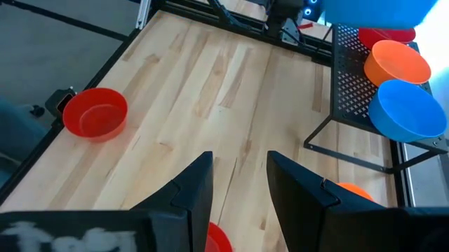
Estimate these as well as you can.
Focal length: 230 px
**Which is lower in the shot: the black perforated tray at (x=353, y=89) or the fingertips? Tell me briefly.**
In the shot, the fingertips appear lower than the black perforated tray at (x=353, y=89).

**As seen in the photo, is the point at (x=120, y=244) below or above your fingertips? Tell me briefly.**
In the photo, the point at (x=120, y=244) is below the fingertips.

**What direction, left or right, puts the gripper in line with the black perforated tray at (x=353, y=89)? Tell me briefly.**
My answer: right.

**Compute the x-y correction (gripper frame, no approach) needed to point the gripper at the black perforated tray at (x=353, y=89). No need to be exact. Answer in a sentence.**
You'd move 25 centimeters right and 4 centimeters down.

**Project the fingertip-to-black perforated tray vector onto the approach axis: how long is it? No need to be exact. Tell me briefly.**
36 centimeters.

